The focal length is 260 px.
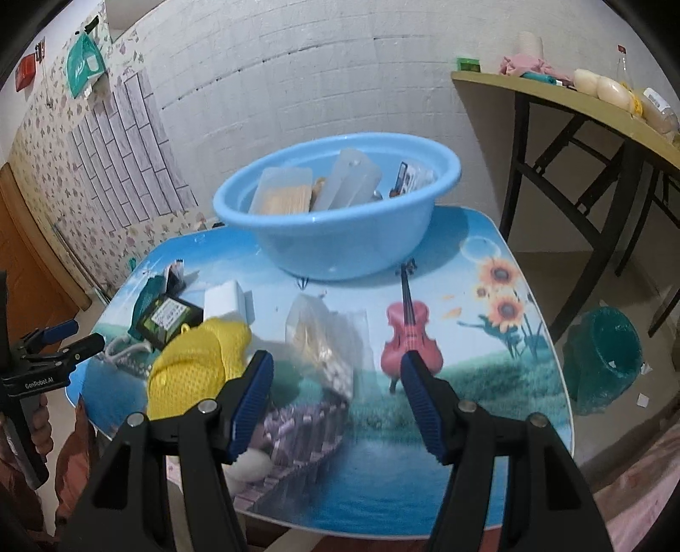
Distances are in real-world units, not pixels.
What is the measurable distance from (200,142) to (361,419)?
87.9 cm

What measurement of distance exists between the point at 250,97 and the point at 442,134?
0.559 m

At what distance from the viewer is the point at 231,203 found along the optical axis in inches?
9.73

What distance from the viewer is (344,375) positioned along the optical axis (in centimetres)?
16.2

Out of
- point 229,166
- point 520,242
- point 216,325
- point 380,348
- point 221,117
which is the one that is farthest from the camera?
point 520,242

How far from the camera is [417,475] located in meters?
0.120

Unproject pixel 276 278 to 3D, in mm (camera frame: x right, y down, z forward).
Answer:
(-65, -8, 275)

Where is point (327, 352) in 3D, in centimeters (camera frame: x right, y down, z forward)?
(-0.7, 4.4, 16.8)

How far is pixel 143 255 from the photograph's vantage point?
1.042 metres

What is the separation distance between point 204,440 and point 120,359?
0.282 m

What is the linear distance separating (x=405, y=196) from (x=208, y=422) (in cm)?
16.2

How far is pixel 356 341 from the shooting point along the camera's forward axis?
0.202 metres

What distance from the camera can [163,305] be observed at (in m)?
0.241

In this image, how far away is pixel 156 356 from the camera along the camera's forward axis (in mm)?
221

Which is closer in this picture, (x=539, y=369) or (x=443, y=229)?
(x=539, y=369)

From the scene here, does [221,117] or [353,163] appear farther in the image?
[221,117]

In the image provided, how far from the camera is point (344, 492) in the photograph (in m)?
0.120

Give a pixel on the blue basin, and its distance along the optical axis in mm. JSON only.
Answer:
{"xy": [340, 237], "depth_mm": 193}
